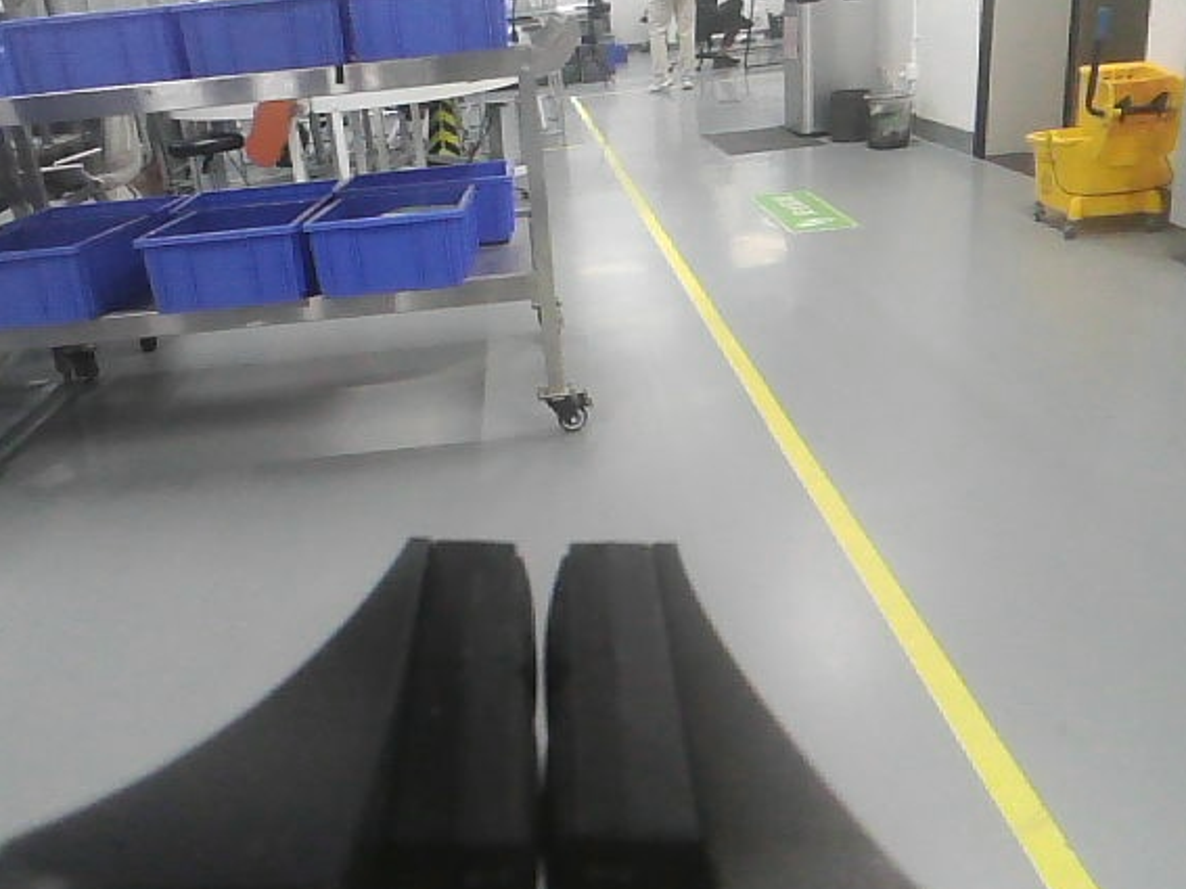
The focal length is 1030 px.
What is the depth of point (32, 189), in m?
2.85
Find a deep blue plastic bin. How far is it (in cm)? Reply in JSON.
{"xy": [116, 47], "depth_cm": 224.8}
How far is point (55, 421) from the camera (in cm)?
286.4
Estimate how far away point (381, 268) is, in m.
2.30
